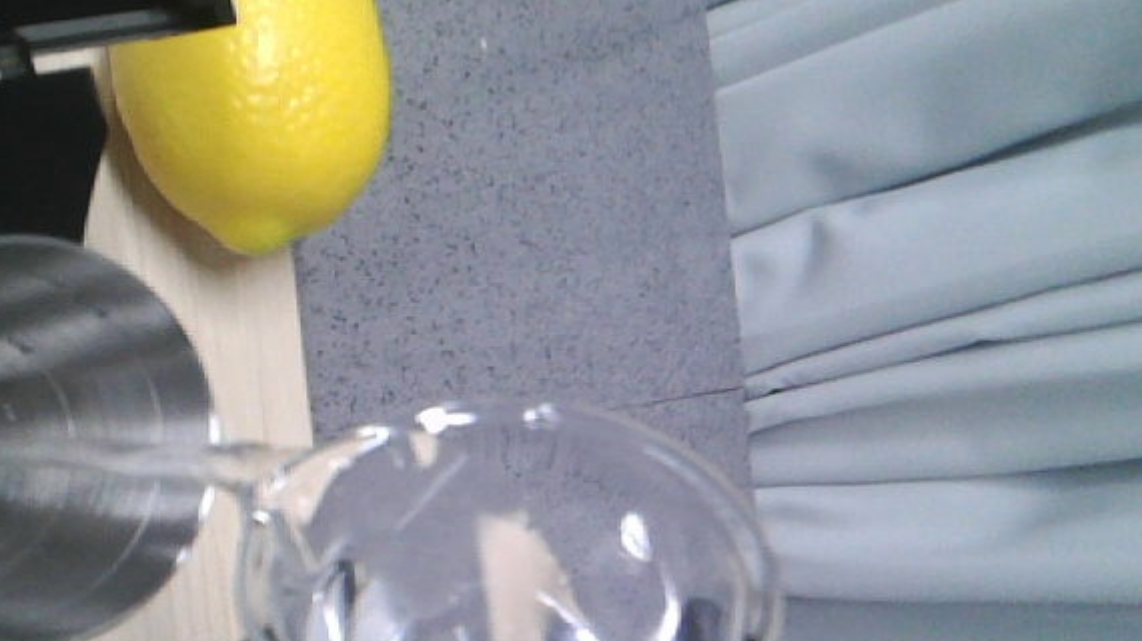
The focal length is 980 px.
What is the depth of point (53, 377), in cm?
12.5
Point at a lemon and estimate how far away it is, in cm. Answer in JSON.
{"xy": [255, 119], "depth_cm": 21.8}
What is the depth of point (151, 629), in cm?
25.1
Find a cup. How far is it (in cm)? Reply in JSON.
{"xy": [513, 605], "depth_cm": 11.7}
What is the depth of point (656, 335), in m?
0.480
